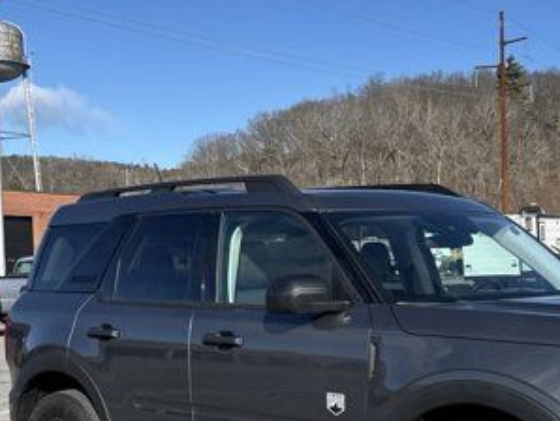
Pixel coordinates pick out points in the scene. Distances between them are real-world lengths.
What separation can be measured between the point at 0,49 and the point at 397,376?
62526 mm

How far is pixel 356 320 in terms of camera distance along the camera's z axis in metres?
4.64

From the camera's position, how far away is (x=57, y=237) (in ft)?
21.7

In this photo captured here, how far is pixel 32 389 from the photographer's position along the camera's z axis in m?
6.47

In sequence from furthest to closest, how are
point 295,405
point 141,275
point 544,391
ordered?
point 141,275 → point 295,405 → point 544,391

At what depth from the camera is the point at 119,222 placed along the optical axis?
245 inches

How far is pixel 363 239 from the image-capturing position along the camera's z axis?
16.4 feet

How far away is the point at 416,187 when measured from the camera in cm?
603

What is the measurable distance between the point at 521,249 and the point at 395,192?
717mm

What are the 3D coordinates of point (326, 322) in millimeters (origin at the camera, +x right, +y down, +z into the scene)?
(202, 491, 4738)

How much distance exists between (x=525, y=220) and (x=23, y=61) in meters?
39.2

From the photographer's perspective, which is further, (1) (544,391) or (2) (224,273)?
(2) (224,273)

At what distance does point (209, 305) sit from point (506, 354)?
1755 mm

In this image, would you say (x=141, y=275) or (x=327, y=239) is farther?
(x=141, y=275)

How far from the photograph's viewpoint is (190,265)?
5591mm

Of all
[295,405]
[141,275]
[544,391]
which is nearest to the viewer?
[544,391]

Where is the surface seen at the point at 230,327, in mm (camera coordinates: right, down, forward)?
(-236, 559, 5158)

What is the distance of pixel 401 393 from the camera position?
14.3 feet

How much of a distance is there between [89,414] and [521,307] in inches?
104

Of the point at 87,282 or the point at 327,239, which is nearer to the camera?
the point at 327,239

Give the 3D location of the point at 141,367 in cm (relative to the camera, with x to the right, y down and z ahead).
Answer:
(-71, 81, 558)

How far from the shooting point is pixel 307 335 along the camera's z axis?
4787 mm

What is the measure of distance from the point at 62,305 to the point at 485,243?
245cm
